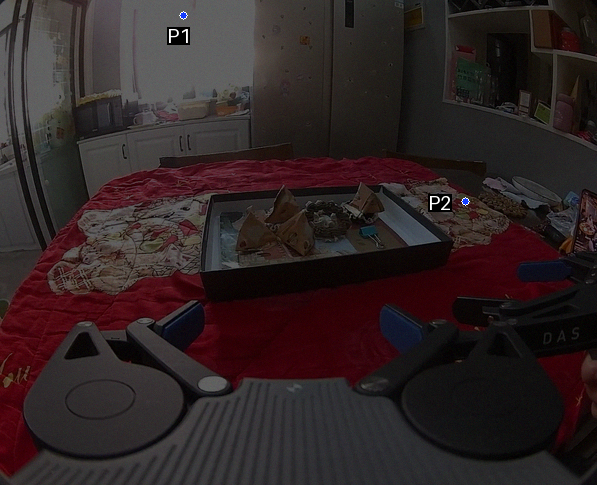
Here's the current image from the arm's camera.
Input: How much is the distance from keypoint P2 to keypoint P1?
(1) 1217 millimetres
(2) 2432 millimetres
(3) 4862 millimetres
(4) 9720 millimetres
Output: 2
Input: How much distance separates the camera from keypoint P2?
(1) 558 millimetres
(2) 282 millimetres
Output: 1
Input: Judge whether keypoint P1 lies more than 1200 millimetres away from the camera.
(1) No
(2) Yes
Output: 2
